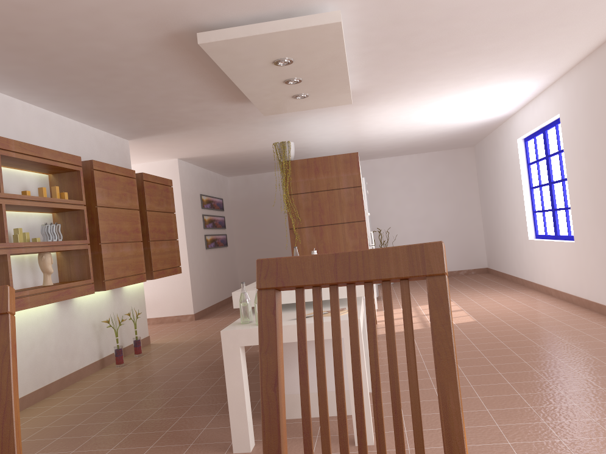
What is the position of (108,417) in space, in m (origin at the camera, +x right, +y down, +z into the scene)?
(-1.35, 1.31, 3.72)

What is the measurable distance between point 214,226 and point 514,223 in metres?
5.11

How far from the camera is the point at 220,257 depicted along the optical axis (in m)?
10.1

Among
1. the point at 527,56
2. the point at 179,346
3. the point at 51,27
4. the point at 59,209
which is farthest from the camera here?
the point at 179,346

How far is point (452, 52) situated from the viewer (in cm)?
453

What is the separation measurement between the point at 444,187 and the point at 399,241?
1392mm

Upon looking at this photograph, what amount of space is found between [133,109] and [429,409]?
12.6 ft

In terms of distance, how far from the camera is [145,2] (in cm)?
303

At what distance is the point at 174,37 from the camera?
141 inches

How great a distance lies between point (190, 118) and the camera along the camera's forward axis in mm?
5854

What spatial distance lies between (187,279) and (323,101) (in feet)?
13.7

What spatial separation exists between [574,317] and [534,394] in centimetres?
253

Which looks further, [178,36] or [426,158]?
[426,158]

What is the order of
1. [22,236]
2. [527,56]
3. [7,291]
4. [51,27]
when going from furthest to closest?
[527,56], [22,236], [51,27], [7,291]

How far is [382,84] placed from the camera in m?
5.32

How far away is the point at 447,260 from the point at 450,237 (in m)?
0.45

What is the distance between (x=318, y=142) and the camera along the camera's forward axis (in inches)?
322

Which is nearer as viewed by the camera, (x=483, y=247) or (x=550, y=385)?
(x=550, y=385)

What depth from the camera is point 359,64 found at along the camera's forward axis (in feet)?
15.1

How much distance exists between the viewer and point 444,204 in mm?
10729

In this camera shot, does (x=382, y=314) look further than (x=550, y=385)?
Yes

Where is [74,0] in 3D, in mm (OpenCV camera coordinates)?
(-1234, -1226, 2915)

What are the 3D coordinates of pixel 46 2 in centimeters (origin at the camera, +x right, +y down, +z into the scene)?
(-138, -121, 290)
